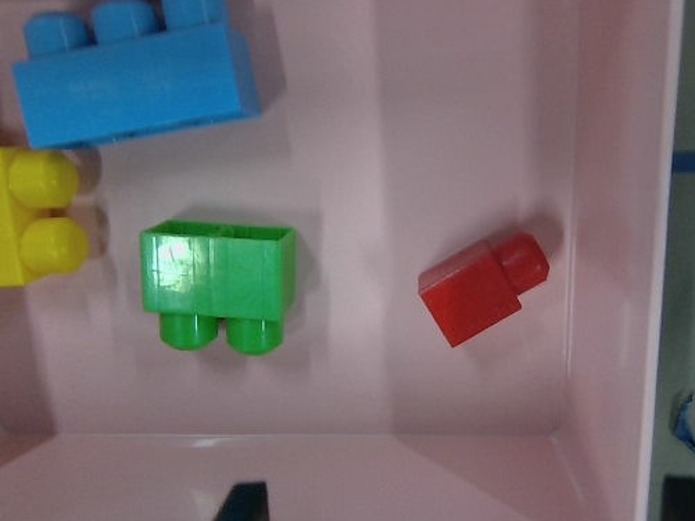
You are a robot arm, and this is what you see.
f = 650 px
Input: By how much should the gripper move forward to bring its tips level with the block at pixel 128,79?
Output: around 128 mm
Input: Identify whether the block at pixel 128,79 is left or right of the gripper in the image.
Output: left
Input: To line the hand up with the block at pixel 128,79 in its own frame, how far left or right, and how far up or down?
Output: 134 mm left and 121 mm up
